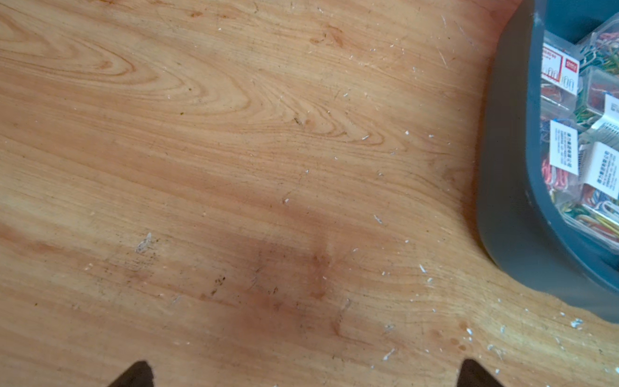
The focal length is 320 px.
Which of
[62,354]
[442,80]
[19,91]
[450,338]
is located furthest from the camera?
[442,80]

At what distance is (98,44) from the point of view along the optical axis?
0.23 meters

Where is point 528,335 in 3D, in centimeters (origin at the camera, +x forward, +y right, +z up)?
(19.0, 13.1, -8.0)

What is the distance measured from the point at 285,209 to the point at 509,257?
0.13 m

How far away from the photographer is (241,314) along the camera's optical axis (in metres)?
0.17

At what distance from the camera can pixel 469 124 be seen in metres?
0.24

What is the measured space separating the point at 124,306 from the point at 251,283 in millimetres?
68

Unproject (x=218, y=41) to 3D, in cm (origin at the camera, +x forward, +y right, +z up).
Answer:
(24.2, -7.0, 10.8)

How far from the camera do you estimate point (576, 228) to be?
0.21m

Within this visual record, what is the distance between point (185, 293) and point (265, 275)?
0.147ft

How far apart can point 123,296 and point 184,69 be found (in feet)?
0.49

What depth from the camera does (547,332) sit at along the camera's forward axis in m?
0.19

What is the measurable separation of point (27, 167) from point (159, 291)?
11.0 cm

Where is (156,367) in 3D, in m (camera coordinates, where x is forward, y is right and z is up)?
(0.158, -0.078, -0.083)

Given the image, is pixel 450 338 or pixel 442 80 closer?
pixel 450 338

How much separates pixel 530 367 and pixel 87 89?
1.056 ft

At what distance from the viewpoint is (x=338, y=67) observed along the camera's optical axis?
248 mm

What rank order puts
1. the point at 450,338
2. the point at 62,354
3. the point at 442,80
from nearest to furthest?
the point at 62,354, the point at 450,338, the point at 442,80

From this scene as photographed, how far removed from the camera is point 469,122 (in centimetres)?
24.5

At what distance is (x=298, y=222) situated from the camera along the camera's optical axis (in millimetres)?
197

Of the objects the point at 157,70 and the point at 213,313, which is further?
the point at 157,70

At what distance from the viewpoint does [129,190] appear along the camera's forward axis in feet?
0.62

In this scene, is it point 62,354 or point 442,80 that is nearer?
point 62,354
